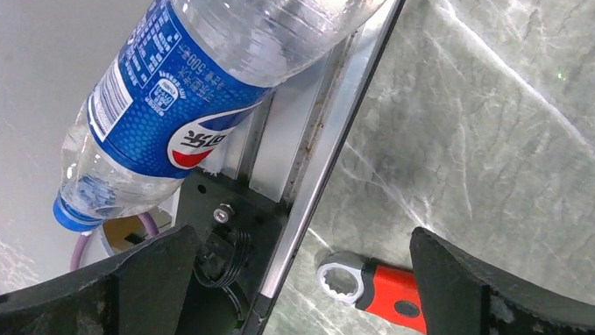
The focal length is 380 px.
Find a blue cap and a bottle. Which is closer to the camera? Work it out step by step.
Blue cap: at (79, 223), depth ≈ 22.6 cm
Bottle: at (231, 32), depth ≈ 12.3 cm
Compare the depths: 12.3 < 22.6
Answer: bottle
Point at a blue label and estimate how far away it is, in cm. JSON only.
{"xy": [169, 103], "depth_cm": 14.2}
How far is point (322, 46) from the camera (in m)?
0.137
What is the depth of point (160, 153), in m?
0.161
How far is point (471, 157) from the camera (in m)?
0.176
